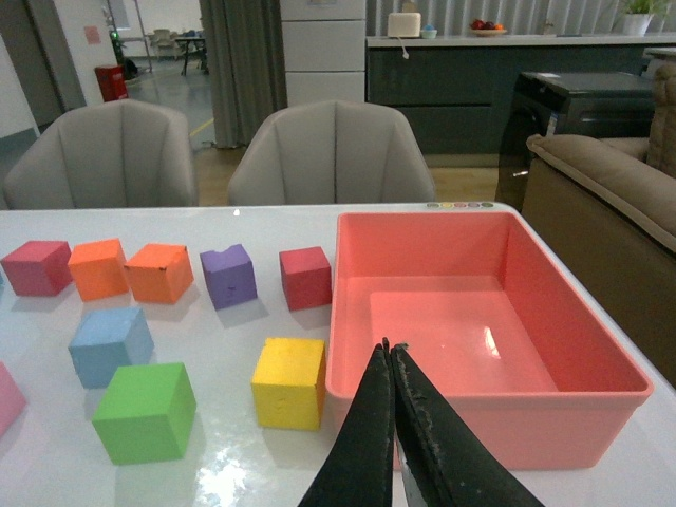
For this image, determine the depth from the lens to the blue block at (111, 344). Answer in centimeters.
42.4
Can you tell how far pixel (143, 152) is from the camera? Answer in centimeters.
103.1
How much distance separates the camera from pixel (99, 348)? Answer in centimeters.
42.4
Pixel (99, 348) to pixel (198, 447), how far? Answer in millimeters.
144
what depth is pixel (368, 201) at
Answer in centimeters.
105.6
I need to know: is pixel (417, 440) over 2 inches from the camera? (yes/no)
Yes.
